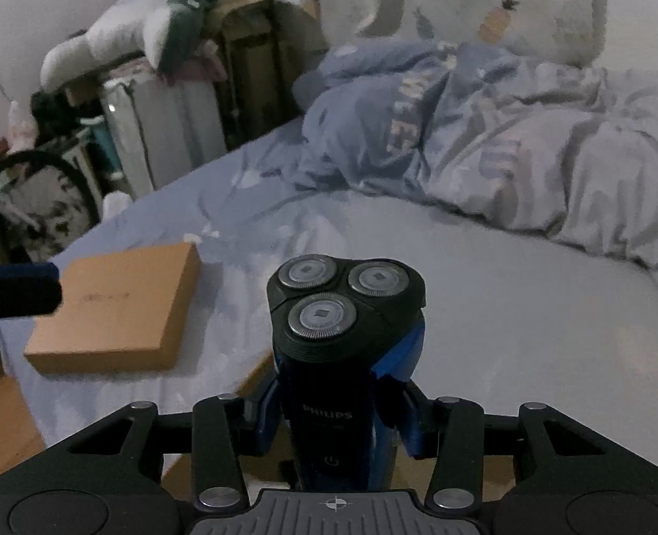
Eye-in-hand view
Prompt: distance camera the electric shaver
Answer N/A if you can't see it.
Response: About 4.0 inches.

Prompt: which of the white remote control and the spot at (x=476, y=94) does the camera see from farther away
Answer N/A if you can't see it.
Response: N/A

